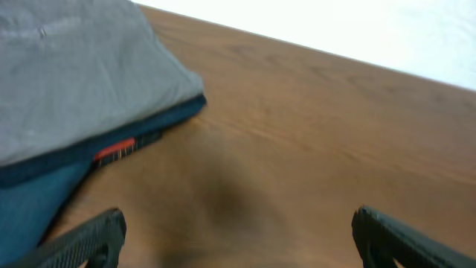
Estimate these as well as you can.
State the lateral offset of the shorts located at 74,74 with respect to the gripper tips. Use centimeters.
left: 16.6cm

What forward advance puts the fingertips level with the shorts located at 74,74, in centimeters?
17.2cm

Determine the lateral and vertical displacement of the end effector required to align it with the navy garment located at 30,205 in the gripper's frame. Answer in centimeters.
left: 20.1cm, then down: 9.0cm

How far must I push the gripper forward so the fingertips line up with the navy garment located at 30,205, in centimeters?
10.5cm

